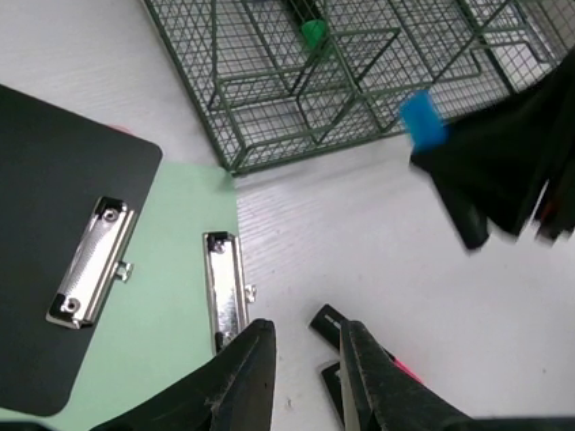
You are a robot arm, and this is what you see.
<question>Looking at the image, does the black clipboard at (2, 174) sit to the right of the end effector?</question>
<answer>Nope.</answer>
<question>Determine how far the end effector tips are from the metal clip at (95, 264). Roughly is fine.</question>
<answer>271 mm.</answer>
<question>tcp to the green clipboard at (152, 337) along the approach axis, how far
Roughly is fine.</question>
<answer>119 mm.</answer>
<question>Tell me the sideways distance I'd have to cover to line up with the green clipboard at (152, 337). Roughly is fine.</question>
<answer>Left by 117 mm.</answer>
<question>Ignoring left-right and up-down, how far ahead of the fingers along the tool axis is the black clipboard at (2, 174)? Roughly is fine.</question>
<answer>204 mm.</answer>
